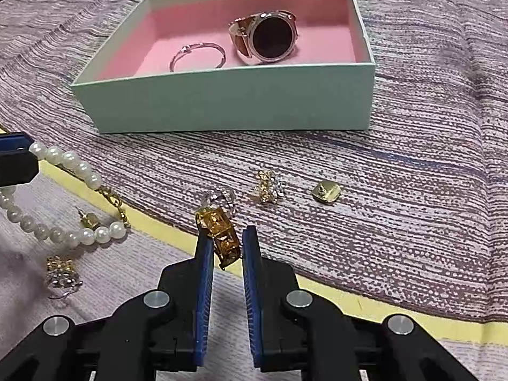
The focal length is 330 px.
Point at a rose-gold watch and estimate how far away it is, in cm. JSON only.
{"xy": [267, 36], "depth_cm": 24.6}
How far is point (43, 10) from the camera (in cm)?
47.3
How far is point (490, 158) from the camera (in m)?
0.157
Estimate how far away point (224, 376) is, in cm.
11.3
